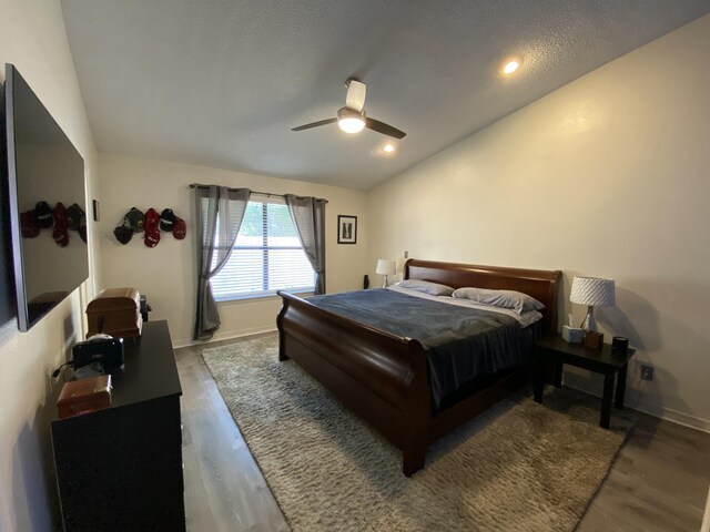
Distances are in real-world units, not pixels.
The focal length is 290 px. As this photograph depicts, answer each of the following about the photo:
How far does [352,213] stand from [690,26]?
4.19 meters

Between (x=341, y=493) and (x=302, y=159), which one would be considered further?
(x=302, y=159)

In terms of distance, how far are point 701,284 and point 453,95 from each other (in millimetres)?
2590

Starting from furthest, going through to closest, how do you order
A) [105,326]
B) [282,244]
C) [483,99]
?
[282,244]
[483,99]
[105,326]

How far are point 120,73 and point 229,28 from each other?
3.23ft

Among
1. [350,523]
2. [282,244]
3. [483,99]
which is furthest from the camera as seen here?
[282,244]

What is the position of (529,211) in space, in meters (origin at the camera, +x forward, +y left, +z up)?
(3.26, -1.96, 0.62)

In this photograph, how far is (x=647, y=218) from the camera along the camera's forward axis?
2494 millimetres

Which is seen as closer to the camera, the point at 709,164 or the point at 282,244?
the point at 709,164

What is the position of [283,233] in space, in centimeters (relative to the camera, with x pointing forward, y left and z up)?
(462, 114, 52)

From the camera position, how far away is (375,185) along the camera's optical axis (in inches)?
209

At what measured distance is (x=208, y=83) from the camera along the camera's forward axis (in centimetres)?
237

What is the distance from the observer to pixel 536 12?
207 centimetres

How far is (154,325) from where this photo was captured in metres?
2.24

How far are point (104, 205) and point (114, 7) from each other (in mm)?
2265

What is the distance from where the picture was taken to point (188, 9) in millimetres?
1771

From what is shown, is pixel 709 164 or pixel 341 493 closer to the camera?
pixel 341 493

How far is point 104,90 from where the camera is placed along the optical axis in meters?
2.35

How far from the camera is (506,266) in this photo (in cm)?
349

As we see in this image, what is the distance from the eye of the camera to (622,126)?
2598 mm

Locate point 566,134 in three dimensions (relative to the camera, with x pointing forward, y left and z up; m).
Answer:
(2.95, -2.14, 1.33)

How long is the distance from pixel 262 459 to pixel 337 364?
2.63 feet

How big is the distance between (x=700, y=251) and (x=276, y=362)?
394cm
